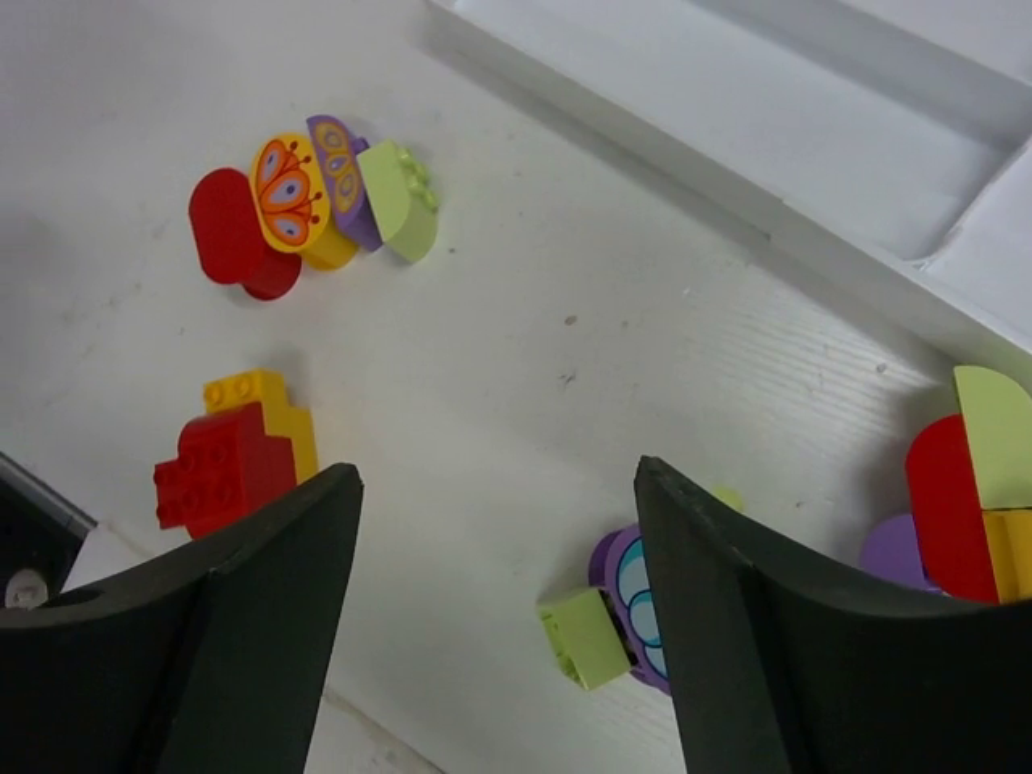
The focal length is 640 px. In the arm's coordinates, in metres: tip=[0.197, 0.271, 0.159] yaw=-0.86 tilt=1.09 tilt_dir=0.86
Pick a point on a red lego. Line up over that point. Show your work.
Red lego: at (231, 468)
Spot straight below the gripper: (596, 494)
Error right in the picture ≈ -0.145 m
Error up in the picture ≈ 0.011 m
Picture right, in the arm's axes = (cos(yaw), sin(yaw)) = (cos(-0.86), sin(-0.86)) = (0.652, -0.758)
Picture up, in the arm's axes = (-sin(yaw), cos(yaw)) = (0.758, 0.652)
Move = error right * picture right + error up * picture up = -0.145 * (0.652, -0.758) + 0.011 * (0.758, 0.652) = (-0.086, 0.117) m
New position = tip + move = (0.197, 0.271) + (-0.086, 0.117) = (0.111, 0.388) m
Distance to move = sqrt((-0.086)^2 + 0.117^2) = 0.145 m
Lined up before the move (within 0.02 m)? 0.145 >= 0.02, so no
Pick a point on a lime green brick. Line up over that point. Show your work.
Lime green brick: at (589, 652)
Spot straight below the gripper: (596, 494)
Error right in the picture ≈ 0.002 m
Error up in the picture ≈ -0.059 m
Picture right, in the arm's axes = (cos(yaw), sin(yaw)) = (cos(-0.86), sin(-0.86)) = (0.652, -0.758)
Picture up, in the arm's axes = (-sin(yaw), cos(yaw)) = (0.758, 0.652)
Move = error right * picture right + error up * picture up = 0.002 * (0.652, -0.758) + (-0.059) * (0.758, 0.652) = (-0.043, -0.040) m
New position = tip + move = (0.197, 0.271) + (-0.043, -0.040) = (0.154, 0.231) m
Distance to move = sqrt((-0.043)^2 + (-0.040)^2) = 0.059 m
Lined up before the move (within 0.02 m)? 0.059 >= 0.02, so no
